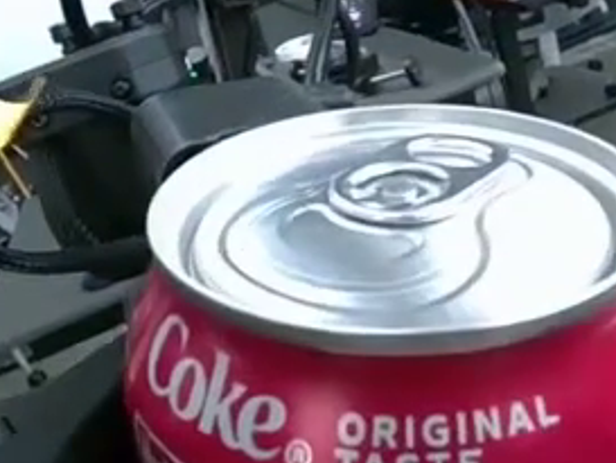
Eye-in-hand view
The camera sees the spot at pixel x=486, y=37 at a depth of 282.5cm.
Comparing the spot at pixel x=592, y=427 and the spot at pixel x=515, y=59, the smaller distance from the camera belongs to the spot at pixel x=592, y=427.
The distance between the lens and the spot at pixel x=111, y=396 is 8.1cm.
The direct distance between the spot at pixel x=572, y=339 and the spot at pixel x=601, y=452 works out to 1.1cm.
